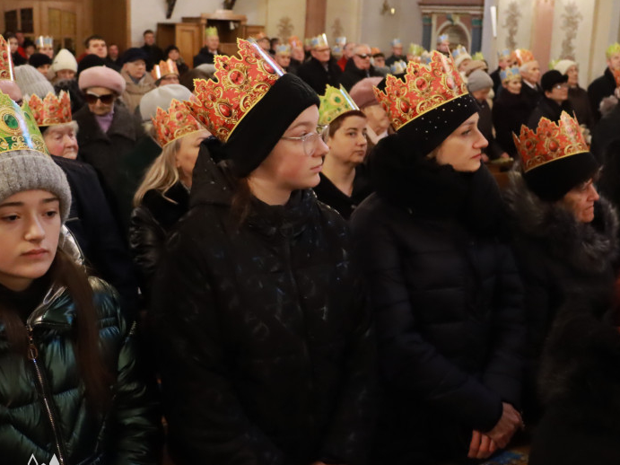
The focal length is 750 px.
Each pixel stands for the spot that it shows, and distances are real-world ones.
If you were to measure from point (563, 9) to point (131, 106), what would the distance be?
9.56 metres

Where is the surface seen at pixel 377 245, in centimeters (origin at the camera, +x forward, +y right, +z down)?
(253, 23, 4)

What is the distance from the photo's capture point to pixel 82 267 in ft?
6.68

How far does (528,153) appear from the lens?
3.13 meters

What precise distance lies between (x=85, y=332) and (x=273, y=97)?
0.83 meters

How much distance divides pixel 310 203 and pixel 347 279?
255 millimetres

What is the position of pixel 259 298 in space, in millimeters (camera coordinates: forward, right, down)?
(2052, -136, 180)

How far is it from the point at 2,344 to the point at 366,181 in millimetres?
2407

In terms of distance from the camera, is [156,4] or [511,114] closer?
[511,114]

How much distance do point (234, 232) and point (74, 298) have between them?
0.45 m

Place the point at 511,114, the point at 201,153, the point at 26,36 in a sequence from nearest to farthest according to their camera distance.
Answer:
the point at 201,153 → the point at 511,114 → the point at 26,36

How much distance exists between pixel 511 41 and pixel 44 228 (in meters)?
14.6

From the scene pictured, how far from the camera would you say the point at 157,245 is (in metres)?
3.11

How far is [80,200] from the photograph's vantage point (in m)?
3.23

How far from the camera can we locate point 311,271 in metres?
2.13

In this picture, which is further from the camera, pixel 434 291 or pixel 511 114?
pixel 511 114

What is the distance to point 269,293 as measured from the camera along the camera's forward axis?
206cm

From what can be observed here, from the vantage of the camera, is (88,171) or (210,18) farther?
(210,18)

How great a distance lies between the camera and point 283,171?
214cm

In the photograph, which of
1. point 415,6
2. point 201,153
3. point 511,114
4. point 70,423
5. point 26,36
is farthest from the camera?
point 415,6

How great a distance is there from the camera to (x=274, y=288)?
6.78ft

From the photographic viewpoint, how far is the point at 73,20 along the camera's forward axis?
1704cm

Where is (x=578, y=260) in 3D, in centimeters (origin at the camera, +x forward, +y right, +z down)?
(273, 100, 11)
